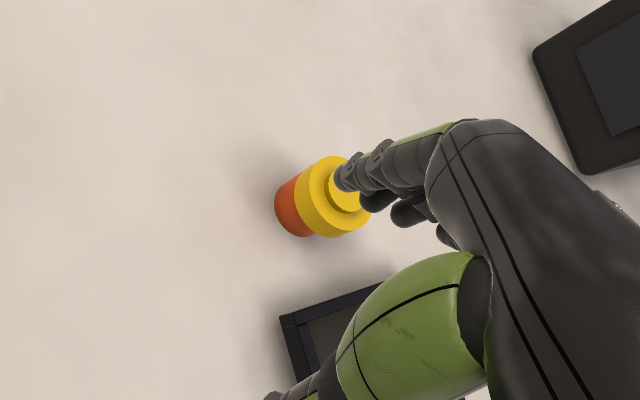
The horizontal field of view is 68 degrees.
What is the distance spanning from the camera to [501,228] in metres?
0.096

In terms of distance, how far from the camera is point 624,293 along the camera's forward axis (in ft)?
0.234

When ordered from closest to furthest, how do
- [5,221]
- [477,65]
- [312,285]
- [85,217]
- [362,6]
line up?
[5,221] → [85,217] → [312,285] → [362,6] → [477,65]

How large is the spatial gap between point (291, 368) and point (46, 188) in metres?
0.248

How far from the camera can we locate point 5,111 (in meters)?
0.360

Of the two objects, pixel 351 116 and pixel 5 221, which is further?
pixel 351 116

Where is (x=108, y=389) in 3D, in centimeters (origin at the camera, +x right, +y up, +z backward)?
(-15.0, -13.5, -34.0)

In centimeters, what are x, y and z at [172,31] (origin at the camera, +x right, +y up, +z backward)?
(-14.4, 16.4, -46.6)

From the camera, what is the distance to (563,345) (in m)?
0.072

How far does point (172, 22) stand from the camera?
47.0 cm

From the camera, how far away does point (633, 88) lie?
760 millimetres

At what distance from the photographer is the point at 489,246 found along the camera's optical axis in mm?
97

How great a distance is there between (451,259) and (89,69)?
0.399 meters

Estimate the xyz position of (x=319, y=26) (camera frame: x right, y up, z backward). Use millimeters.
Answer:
(-1, 214, -590)

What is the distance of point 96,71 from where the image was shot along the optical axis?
41.0 cm

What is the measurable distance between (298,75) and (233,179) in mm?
163

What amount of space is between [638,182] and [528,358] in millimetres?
1124

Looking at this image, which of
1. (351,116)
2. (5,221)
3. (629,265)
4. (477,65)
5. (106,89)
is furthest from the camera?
(477,65)

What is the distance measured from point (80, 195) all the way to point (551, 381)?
373mm

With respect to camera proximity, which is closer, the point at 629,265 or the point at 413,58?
the point at 629,265

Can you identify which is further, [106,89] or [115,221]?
[106,89]

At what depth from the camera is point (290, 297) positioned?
447 millimetres
